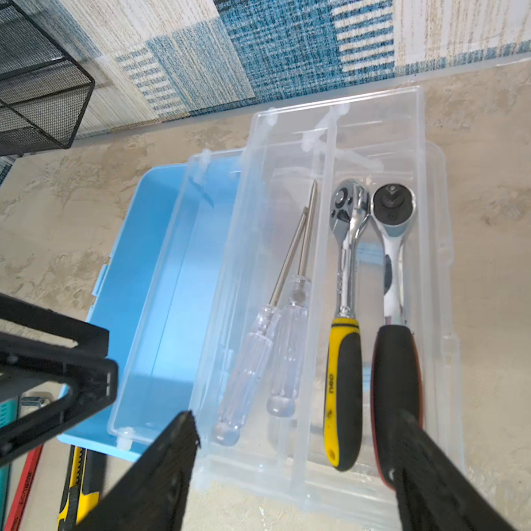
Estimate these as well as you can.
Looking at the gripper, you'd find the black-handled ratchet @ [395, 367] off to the right in this shot.
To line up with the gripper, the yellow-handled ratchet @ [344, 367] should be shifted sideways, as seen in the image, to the left.
